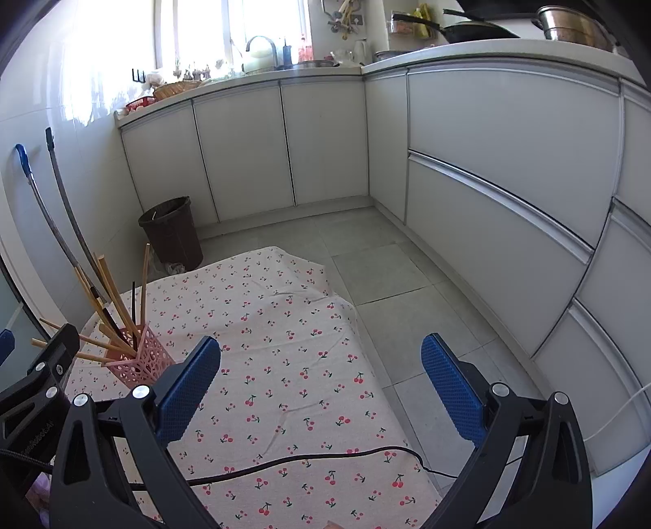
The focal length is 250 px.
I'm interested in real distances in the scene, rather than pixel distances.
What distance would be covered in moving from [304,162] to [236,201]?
1.286 feet

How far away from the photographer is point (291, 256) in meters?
0.59

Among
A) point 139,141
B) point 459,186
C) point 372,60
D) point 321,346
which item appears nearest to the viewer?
point 321,346

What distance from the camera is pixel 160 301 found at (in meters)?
0.47

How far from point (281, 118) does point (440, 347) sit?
117.8cm

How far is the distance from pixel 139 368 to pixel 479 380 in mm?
356

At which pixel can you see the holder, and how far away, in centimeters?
[140,362], 24.9 centimeters

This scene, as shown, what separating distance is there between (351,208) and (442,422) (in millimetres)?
1149

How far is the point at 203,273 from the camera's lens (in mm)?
543

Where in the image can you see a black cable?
(305, 457)

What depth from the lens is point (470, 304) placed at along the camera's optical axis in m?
0.73

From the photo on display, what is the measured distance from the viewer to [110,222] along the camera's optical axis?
759 millimetres

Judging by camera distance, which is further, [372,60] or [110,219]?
[372,60]

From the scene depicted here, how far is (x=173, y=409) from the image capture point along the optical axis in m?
0.06

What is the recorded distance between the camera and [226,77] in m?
1.21

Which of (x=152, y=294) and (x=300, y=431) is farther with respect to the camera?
(x=152, y=294)

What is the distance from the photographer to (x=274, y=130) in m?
1.02

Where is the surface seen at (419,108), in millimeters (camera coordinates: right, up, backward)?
(330, 537, -669)

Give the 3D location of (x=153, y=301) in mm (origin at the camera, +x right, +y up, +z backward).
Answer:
(-382, -73, -476)
